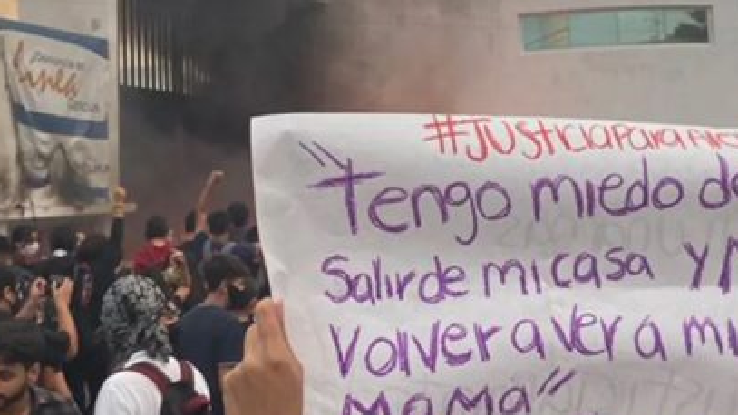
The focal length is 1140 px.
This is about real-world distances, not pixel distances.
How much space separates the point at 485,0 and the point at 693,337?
69.2 feet

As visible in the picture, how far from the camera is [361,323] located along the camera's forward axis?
1.66 m

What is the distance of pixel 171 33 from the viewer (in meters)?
19.5

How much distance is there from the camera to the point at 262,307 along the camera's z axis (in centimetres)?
145

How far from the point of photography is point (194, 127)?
20.1 m

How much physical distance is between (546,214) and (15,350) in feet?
5.93

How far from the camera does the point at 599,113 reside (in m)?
22.1

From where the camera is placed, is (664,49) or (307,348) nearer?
(307,348)

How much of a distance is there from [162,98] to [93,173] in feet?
19.6

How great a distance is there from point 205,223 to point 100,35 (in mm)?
7643

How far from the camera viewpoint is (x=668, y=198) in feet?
5.67

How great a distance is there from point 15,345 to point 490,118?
1.78 meters

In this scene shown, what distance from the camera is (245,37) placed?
2052cm

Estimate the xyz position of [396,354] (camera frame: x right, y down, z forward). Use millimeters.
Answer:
(39, 213, 1650)

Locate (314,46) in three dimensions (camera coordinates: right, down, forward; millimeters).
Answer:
(-1032, -3057, 21672)

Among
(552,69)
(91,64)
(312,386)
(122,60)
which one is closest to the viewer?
(312,386)

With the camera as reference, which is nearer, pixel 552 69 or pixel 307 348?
pixel 307 348

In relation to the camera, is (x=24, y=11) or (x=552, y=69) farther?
(x=552, y=69)

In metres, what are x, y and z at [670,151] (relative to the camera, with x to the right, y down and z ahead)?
(0.46, -0.09, 1.74)

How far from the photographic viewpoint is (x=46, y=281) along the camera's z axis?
5228 millimetres

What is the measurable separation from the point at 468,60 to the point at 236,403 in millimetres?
21071

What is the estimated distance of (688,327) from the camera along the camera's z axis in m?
1.69

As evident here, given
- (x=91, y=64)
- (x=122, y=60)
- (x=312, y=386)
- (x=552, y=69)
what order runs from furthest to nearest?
(x=552, y=69) > (x=122, y=60) > (x=91, y=64) > (x=312, y=386)
